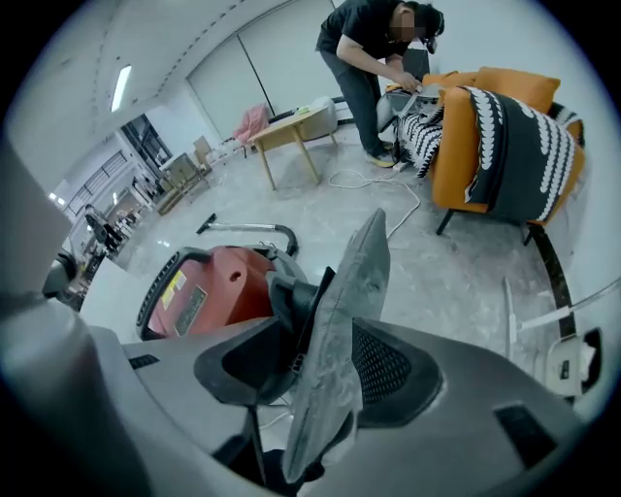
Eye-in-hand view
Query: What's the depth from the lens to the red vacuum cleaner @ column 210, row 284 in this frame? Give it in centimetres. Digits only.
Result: 14.4
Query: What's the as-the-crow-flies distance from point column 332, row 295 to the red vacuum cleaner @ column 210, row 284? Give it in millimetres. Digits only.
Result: 134
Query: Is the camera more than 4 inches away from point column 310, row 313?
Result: yep
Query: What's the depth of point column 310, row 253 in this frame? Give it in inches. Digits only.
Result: 27.0
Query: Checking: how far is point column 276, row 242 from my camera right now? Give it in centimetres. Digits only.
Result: 80.1
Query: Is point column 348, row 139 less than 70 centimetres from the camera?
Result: nope
